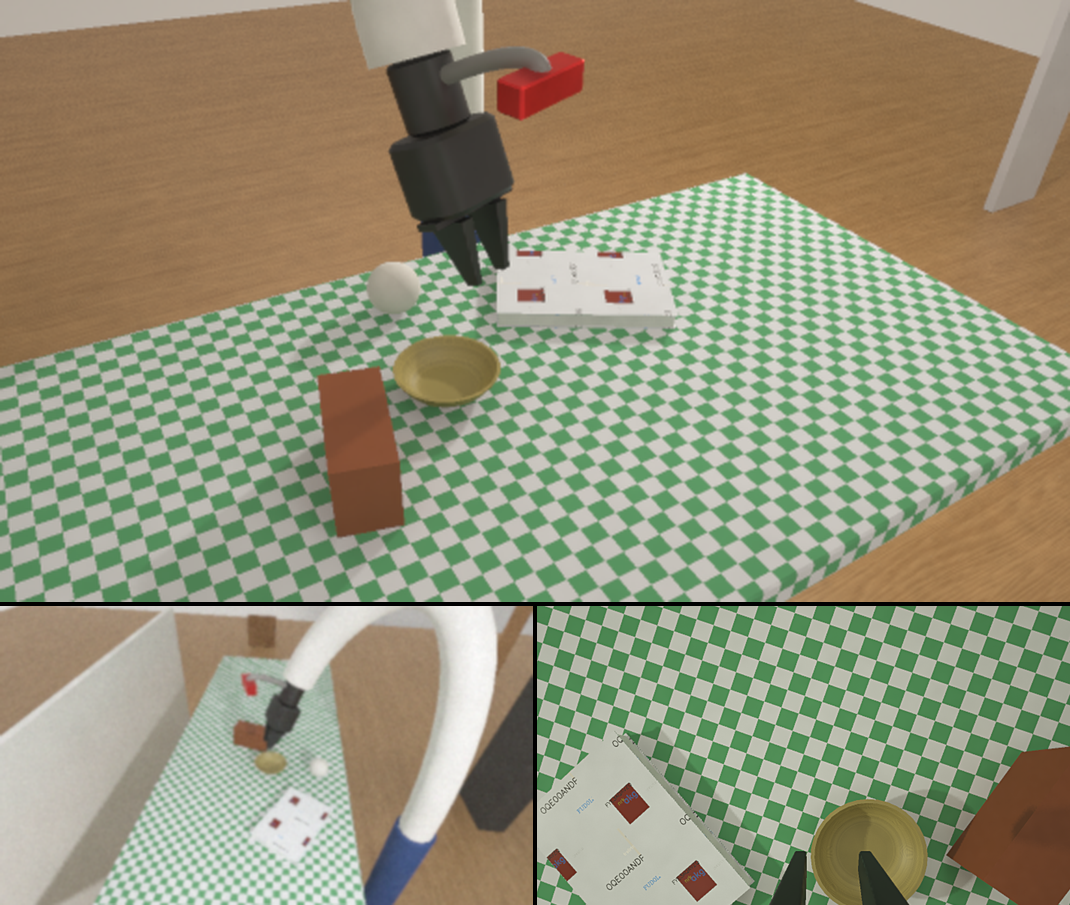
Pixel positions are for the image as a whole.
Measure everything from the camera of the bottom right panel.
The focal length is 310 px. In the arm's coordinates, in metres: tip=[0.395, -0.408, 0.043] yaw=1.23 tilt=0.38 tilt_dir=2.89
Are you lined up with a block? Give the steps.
Block: at (1044, 825)
Where the gripper would land: (831, 827)
Error right in the picture ≈ 0.135 m
Error up in the picture ≈ 0.012 m
Picture right, in the arm's axes = (cos(yaw), sin(yaw)) = (cos(1.23), sin(1.23)) = (0.334, 0.942)
Picture up, in the arm's axes = (-sin(yaw), cos(yaw)) = (-0.942, 0.334)
Move = error right × picture right + error up × picture up = 0.135 × (0.334, 0.942) + 0.012 × (-0.942, 0.334) = (0.034, 0.131) m
Target = tip + move = (0.395, -0.408) + (0.034, 0.131) = (0.429, -0.277) m
Distance to move = √(0.034² + 0.131²) = 0.135 m
Lined up (within 0.02 m)? 0.135 ≥ 0.02, so no
